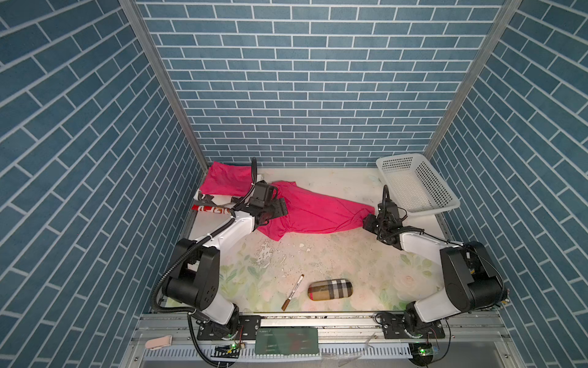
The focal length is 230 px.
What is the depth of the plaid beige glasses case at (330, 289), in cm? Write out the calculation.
Endpoints: (307, 291), (353, 287)
Actual size ~ 16.5 cm
Apparent size = sqrt((353 - 307)**2 + (291 - 287)**2) = 46 px
Distance from the camera = focal length * actual size / apparent size = 230 * 16.5 / 46 = 82.5 cm
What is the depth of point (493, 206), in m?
0.79
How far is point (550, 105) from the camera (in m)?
0.61
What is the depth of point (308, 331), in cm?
72.6
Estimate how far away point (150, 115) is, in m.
0.82
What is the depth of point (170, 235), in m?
0.95
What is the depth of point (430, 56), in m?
0.84
